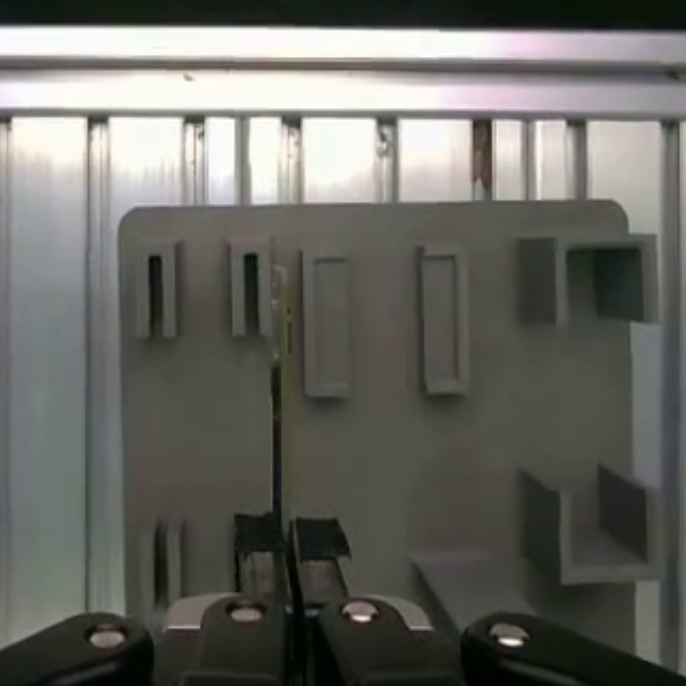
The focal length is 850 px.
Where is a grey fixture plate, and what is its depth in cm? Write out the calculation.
Pixel: (459, 393)
Edge pixels: (123, 424), (628, 420)
Size in pixels = sqrt((628 - 123)^2 + (424 - 420)^2) = 505 px
Real size: about 20.5 cm
Depth = focal length * real size / size in pixels = 850 * 20.5 / 505 = 34.5 cm
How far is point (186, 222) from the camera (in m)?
0.34
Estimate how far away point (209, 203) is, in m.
0.35
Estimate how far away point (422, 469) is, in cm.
34.0
